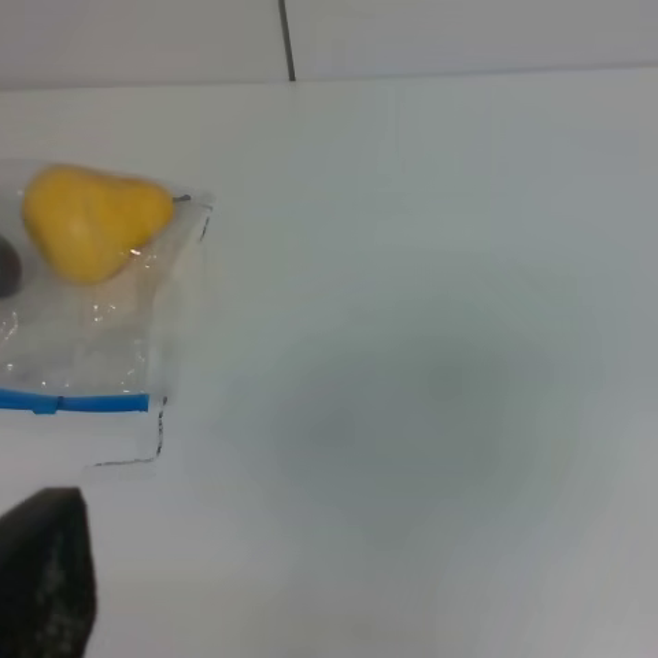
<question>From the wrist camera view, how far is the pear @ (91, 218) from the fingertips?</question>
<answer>41.8 cm in a straight line.</answer>
